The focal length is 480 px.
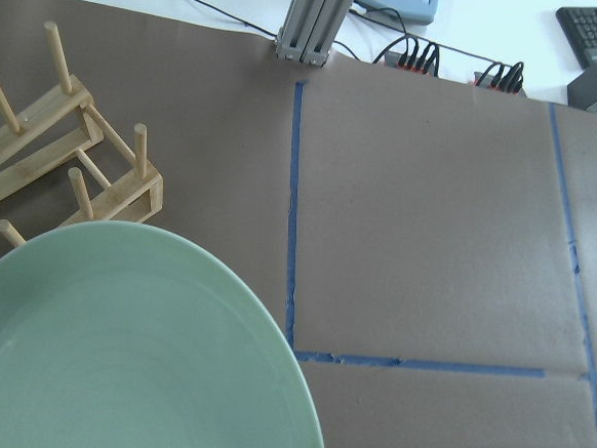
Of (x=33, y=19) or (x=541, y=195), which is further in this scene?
(x=541, y=195)

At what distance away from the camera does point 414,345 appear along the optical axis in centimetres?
54.3

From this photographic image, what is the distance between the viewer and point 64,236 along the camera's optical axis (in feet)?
0.622

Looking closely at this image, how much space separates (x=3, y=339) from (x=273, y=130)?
438 millimetres

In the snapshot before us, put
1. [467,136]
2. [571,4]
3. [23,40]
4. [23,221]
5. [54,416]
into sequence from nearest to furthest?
1. [54,416]
2. [23,221]
3. [23,40]
4. [467,136]
5. [571,4]

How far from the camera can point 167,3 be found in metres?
0.744

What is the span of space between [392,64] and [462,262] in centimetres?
36.5

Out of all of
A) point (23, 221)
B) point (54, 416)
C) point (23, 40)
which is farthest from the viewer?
point (23, 40)

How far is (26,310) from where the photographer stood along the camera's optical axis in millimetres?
196

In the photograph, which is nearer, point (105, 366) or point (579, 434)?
point (105, 366)

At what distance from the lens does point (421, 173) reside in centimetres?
62.9

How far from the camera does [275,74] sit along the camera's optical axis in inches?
24.41

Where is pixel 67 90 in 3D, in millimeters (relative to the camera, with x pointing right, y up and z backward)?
(-211, 122, -431)

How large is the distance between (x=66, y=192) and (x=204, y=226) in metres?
0.147

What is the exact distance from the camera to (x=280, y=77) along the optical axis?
62.1 centimetres

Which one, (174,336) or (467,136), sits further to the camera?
(467,136)

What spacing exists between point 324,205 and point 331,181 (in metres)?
0.034

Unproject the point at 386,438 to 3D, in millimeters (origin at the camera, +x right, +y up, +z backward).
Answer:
(92, -224, -498)

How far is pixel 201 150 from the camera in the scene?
55.4 cm

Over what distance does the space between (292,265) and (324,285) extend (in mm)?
43

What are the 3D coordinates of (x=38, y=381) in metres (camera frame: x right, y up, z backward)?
(-0.106, -0.064, -0.191)

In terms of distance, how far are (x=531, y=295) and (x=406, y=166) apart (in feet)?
0.747

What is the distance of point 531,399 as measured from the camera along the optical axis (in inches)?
22.06
